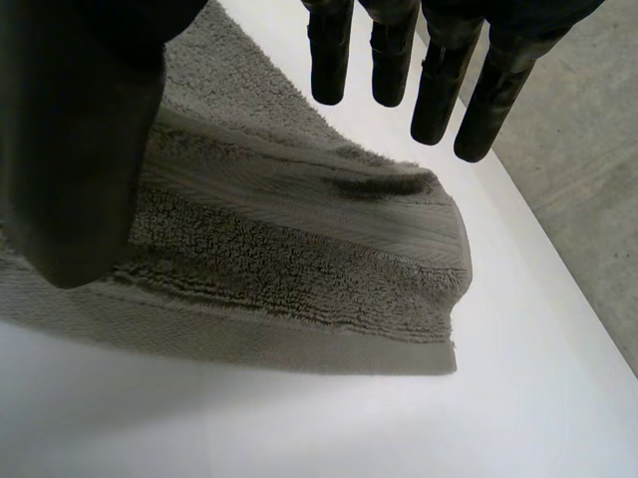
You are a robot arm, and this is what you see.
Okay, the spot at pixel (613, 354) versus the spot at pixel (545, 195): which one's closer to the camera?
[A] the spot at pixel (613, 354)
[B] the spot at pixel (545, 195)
A
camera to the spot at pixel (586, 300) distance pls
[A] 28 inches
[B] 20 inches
B
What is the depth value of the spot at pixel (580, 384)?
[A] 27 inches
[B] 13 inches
B
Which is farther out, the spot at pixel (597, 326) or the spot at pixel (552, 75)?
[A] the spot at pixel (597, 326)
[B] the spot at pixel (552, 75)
B
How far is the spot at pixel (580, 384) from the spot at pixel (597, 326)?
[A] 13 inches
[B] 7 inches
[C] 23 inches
B
